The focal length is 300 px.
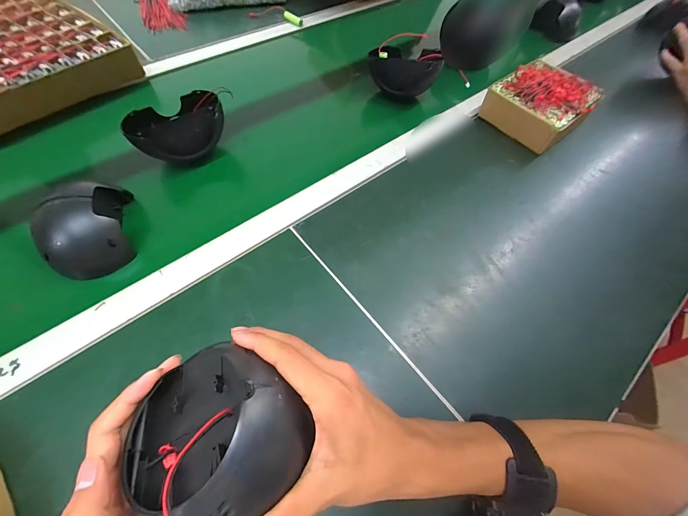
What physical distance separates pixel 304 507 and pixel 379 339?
17.5cm

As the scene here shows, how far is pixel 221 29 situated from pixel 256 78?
16.0cm

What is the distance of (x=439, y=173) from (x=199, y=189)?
0.411 meters

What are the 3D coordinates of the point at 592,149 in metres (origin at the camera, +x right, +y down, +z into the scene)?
(0.680, -0.298, 0.823)

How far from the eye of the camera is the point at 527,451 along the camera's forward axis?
0.744ft

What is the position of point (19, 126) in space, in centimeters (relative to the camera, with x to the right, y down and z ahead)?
(-52.4, -21.2, 48.5)

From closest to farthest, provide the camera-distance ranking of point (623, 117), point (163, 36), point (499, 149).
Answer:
1. point (499, 149)
2. point (163, 36)
3. point (623, 117)

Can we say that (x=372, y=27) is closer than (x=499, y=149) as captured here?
No

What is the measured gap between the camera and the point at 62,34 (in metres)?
0.522

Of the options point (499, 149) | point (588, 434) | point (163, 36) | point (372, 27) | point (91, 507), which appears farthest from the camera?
point (372, 27)

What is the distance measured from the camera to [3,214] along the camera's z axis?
459 millimetres

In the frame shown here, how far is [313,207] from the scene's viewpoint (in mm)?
425

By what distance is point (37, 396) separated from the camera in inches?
11.52

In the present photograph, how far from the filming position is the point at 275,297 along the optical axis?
1.163ft

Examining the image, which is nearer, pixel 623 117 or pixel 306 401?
pixel 306 401

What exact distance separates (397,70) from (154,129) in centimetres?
40.5

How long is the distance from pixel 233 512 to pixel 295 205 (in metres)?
0.334

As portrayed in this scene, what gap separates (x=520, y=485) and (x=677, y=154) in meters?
0.729

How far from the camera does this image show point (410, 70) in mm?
524

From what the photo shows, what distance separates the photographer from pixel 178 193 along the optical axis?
502 mm

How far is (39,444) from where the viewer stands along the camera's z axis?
27.2 cm

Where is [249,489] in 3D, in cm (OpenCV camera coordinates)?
(-5.7, 14.0, 18.2)

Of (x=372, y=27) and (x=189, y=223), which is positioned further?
(x=372, y=27)
